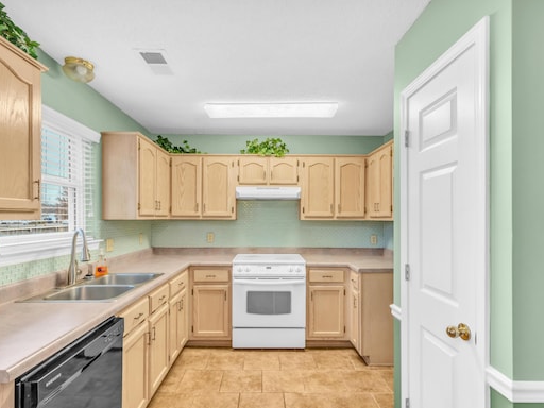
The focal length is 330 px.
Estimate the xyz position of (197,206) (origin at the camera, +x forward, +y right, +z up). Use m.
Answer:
(3.82, -0.87, -0.03)

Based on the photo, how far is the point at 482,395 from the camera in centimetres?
119

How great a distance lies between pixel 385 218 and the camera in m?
3.46

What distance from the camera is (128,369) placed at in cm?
189

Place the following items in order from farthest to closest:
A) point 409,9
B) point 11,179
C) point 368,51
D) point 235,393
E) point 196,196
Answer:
point 196,196
point 235,393
point 368,51
point 409,9
point 11,179

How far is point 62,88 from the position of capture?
7.44 ft

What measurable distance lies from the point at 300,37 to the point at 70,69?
4.84ft

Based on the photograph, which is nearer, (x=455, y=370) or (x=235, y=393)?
(x=455, y=370)

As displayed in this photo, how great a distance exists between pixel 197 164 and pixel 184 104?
886 mm

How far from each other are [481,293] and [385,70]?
5.79ft

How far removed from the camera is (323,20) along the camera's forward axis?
5.94ft

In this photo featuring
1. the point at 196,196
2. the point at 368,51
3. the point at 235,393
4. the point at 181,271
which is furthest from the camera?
the point at 196,196

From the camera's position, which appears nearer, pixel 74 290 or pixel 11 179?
pixel 11 179

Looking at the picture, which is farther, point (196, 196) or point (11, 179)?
point (196, 196)

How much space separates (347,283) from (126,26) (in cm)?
290

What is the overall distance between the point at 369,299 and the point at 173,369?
74.5 inches

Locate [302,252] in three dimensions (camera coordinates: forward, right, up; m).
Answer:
(4.15, 0.37, -0.60)

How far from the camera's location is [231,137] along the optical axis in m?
4.21

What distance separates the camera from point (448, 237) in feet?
4.62

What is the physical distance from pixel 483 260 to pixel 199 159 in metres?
3.17

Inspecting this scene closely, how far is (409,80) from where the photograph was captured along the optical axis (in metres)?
1.84

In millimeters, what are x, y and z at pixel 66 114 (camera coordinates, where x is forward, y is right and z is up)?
(2321, -1460, 636)

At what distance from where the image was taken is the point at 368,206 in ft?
12.5
